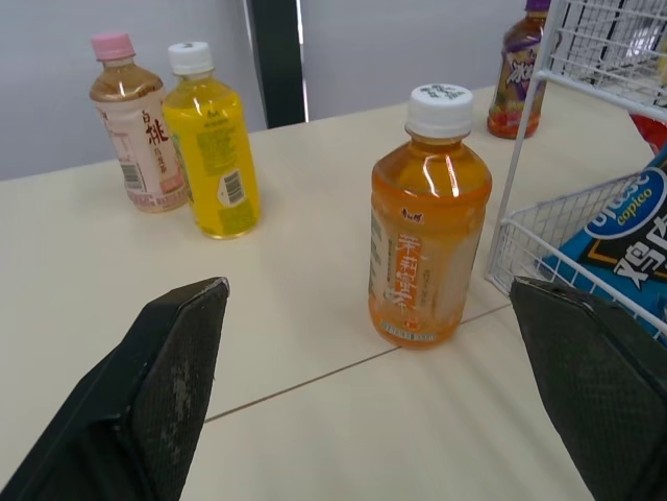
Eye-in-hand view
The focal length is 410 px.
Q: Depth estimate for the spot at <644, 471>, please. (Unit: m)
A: Looks like 0.061m.
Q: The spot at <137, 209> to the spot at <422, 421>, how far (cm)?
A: Just about 33.9cm.
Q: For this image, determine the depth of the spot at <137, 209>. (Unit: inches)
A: Roughly 16.4in from the viewpoint.
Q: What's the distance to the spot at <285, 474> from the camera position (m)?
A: 0.212m or so.
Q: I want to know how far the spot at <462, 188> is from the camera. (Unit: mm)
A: The depth is 198mm.
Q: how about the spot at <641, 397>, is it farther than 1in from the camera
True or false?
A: true
